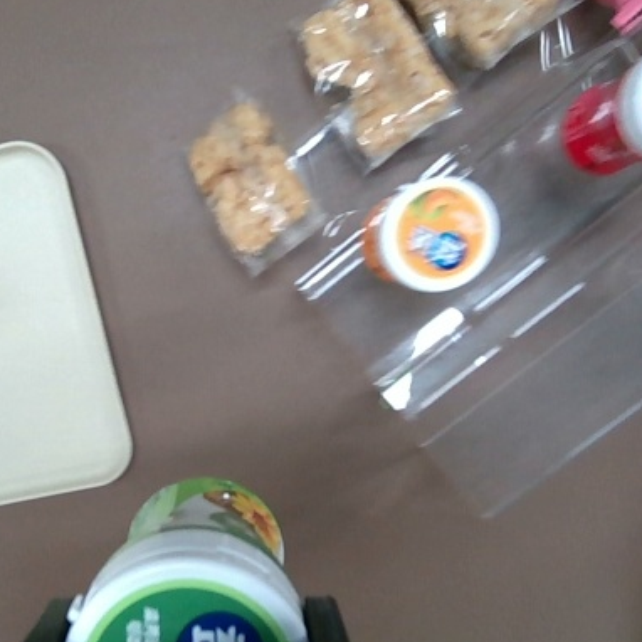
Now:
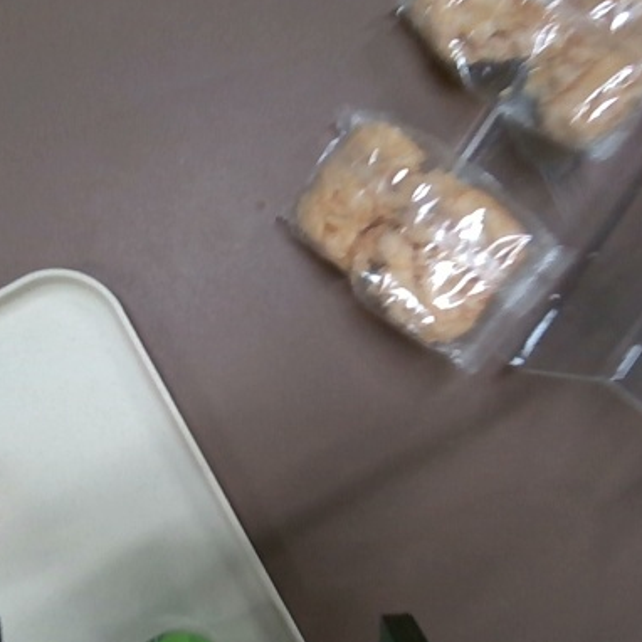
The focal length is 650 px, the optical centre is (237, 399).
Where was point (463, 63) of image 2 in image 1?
[320, 79]
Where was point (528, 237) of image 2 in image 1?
[306, 202]
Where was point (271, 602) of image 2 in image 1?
[114, 394]
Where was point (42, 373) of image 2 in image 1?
[9, 208]
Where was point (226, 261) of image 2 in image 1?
[142, 168]
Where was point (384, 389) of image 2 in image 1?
[221, 280]
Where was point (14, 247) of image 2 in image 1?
[10, 121]
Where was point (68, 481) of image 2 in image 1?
[8, 281]
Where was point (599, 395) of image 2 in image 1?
[361, 326]
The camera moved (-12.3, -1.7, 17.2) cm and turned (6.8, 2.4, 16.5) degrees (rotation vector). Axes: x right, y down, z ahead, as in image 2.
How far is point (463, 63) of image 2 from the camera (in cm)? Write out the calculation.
Same point in image 1: (320, 79)
Lens distortion: small
Corrected for the turn = (320, 79) rotated by (-6.8, -2.4, -16.5) degrees = (211, 164)
Parallax in x = 211 − 463 = -252 px
Pixels from centre = 211 − 237 = -26 px
Depth = (focal length × move right − pixels from centre × move ahead) ÷ parallax = (650 × (-12.3) − (-26) × 17.2) ÷ (-252) = (-7995 − (-447.2)) ÷ (-252) = -7547.8 ÷ (-252) = 30.0 cm
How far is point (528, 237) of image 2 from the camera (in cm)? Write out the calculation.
Same point in image 1: (306, 202)
Lens distortion: small
Corrected for the turn = (306, 202) rotated by (-6.8, -2.4, -16.5) degrees = (231, 276)
Parallax in x = 231 − 528 = -297 px
Pixels from centre = 231 − 237 = -6 px
Depth = (focal length × move right − pixels from centre × move ahead) ÷ parallax = (650 × (-12.3) − (-6) × 17.2) ÷ (-297) = (-7995 − (-103.2)) ÷ (-297) = -7891.8 ÷ (-297) = 26.6 cm
